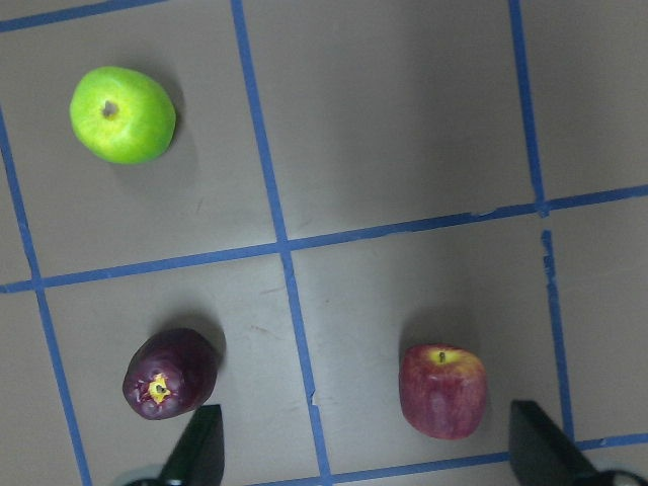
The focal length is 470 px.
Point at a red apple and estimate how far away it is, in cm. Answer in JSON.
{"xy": [441, 377], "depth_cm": 38.2}
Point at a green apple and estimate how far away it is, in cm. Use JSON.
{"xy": [123, 113], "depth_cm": 36.1}
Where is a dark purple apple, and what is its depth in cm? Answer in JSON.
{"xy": [169, 379], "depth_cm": 38.1}
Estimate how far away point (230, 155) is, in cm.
43.1
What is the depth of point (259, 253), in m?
0.442
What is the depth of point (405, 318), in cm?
44.6
